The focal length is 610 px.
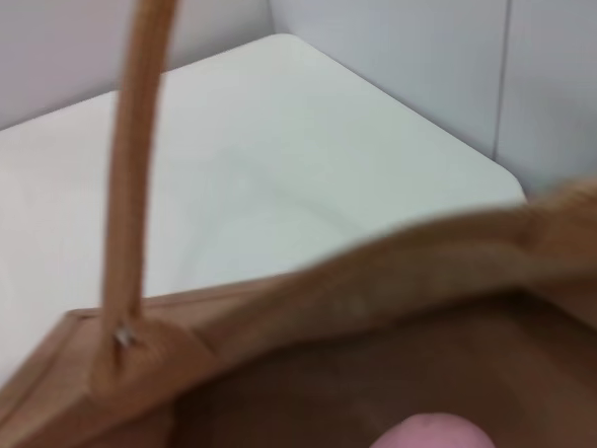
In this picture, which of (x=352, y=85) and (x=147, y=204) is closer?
(x=147, y=204)

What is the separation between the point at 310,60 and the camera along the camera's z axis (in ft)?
2.283

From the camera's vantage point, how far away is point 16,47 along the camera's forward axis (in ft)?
2.091

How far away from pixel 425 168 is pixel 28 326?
1.067 ft

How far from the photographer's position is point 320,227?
473mm

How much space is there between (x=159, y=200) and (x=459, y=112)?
0.877 ft

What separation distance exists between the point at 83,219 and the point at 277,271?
0.187 metres

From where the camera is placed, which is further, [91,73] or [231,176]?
[91,73]

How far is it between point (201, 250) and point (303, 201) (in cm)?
9.3

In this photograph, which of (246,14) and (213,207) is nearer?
(213,207)

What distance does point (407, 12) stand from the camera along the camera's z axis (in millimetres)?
531

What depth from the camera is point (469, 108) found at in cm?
51.1

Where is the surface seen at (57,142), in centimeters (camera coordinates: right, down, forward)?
(-24.3, -8.2, 62.9)

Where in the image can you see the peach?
(433, 440)

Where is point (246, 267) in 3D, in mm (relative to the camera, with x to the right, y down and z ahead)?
(-38, 32, 450)

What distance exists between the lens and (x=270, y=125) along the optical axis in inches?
23.65

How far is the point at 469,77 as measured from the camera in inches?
19.45

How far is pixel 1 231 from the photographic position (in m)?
0.524
